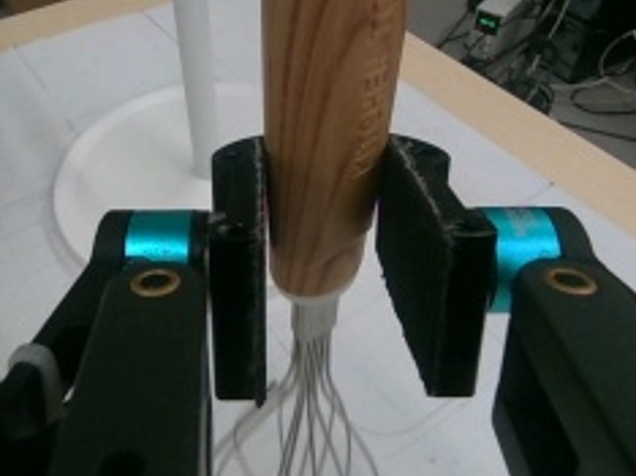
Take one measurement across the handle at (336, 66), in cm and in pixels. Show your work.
Actual size ≈ 2.0 cm
Edges: (265, 63), (398, 69)
Apparent size = √((398 - 265)² + (69 - 63)²) = 133 px
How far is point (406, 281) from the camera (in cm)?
9.1
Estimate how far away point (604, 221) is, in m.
0.388
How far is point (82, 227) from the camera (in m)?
0.372
